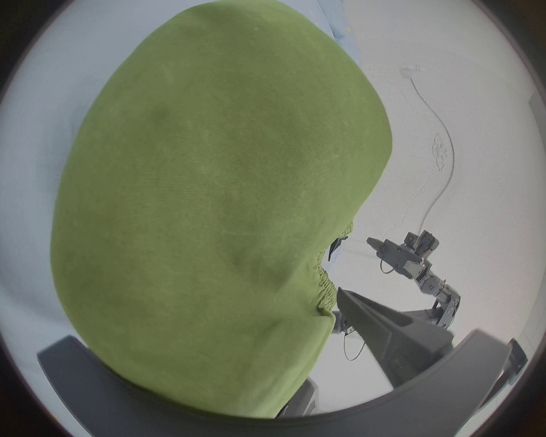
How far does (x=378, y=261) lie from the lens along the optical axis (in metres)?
0.72

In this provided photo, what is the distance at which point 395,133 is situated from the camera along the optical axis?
0.63m

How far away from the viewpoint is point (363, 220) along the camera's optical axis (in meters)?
0.77

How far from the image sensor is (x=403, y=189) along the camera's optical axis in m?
0.64

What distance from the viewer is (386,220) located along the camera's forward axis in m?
0.70

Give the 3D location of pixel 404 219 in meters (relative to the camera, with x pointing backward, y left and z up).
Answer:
(-0.645, -0.729, -0.006)

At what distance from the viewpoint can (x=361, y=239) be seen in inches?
30.74

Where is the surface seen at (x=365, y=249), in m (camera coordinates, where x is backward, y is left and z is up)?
(-0.767, -0.544, -0.178)

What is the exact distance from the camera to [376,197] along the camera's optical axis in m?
0.73

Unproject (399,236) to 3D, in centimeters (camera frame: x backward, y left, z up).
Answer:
(-66.1, -70.6, -9.9)

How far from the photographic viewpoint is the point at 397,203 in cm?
66.3

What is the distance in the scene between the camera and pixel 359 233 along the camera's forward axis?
0.79 m
